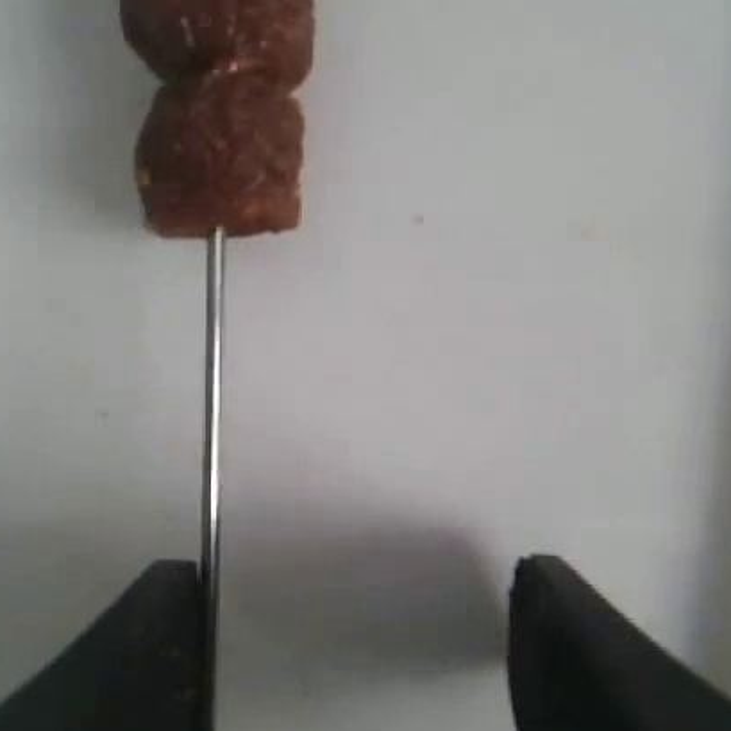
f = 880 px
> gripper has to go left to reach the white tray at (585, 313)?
no
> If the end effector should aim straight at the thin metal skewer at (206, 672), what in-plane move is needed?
2.1 centimeters to the left, then 0.5 centimeters down
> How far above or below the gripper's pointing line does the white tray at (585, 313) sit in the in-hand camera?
3.9 centimeters up
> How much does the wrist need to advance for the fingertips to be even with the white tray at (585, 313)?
1.8 centimeters
